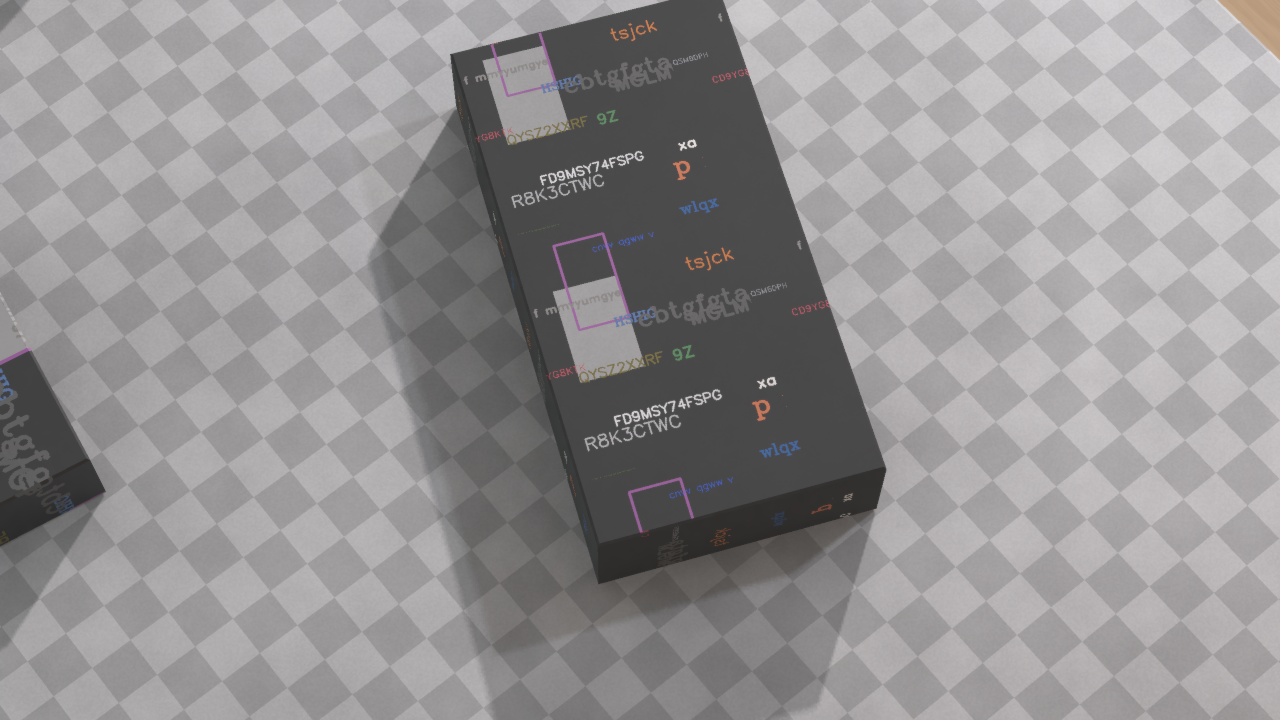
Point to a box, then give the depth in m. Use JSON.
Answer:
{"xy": [664, 286], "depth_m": 0.818}

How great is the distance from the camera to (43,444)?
80.3 centimetres

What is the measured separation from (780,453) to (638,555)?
0.173 feet

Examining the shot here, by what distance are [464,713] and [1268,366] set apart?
277mm

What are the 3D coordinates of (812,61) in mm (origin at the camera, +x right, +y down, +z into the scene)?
(58, -100, 890)

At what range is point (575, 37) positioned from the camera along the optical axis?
852mm

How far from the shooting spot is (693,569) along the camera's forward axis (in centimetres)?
81.9

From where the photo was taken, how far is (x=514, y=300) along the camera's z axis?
0.851m

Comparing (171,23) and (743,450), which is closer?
(743,450)

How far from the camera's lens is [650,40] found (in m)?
0.852

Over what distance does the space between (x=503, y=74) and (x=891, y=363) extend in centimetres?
15.4

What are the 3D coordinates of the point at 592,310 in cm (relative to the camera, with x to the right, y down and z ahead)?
(-1.5, -1.5, 81.4)

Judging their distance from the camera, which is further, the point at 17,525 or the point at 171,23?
the point at 171,23

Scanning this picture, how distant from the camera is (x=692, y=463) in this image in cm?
79.5

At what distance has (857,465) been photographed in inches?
31.29

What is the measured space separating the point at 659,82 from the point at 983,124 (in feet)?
0.372

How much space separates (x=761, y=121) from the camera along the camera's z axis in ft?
2.758
